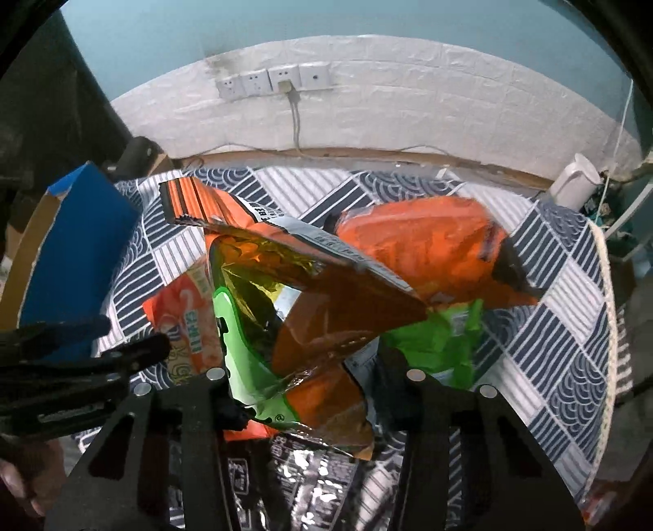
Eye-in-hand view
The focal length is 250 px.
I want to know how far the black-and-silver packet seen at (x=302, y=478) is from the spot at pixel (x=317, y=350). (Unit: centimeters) They're about 13.3 centimeters apart.
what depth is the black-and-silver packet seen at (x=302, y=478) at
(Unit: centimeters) 13.0 centimeters.
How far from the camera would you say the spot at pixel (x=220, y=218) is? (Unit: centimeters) About 8.1 centimeters.
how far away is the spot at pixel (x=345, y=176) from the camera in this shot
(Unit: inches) Close to 9.4 inches.
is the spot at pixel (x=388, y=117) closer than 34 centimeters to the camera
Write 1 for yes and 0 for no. 0
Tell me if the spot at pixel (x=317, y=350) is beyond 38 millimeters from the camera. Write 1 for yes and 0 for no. 1
